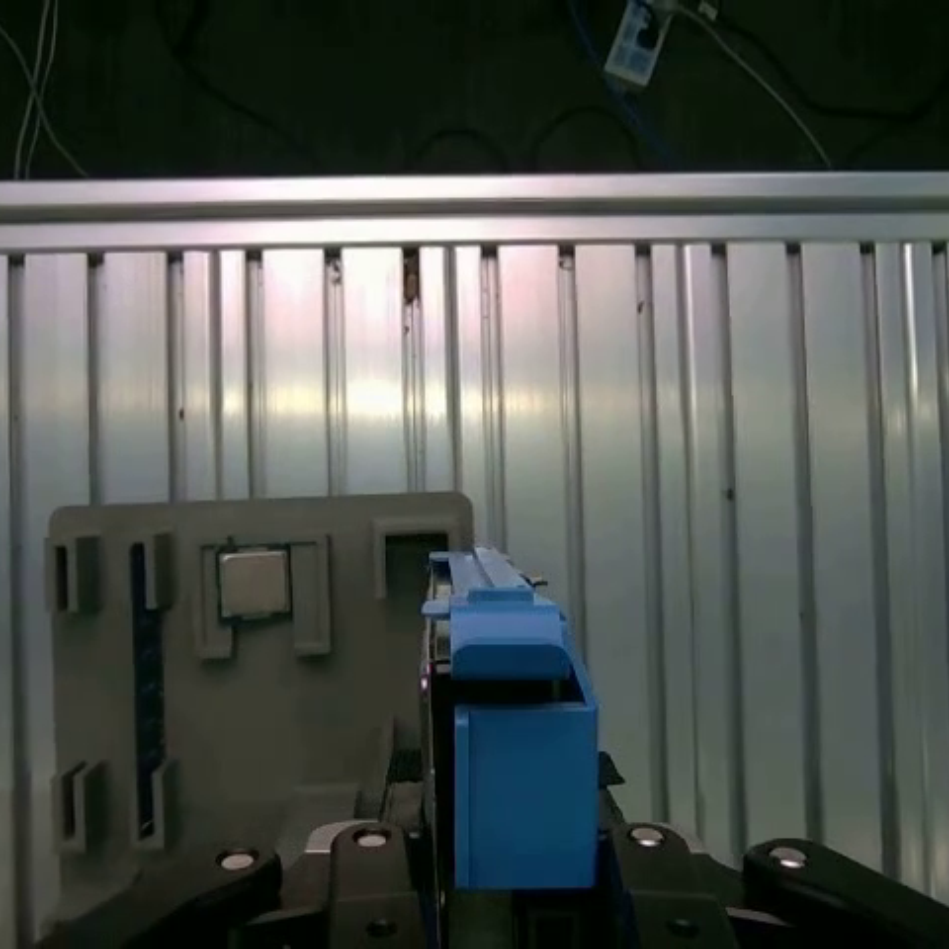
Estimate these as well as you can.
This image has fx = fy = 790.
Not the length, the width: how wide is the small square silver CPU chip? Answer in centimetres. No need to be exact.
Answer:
3 centimetres
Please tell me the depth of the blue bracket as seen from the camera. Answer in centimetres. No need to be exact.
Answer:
11 centimetres
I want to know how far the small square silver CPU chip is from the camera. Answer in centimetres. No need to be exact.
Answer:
38 centimetres
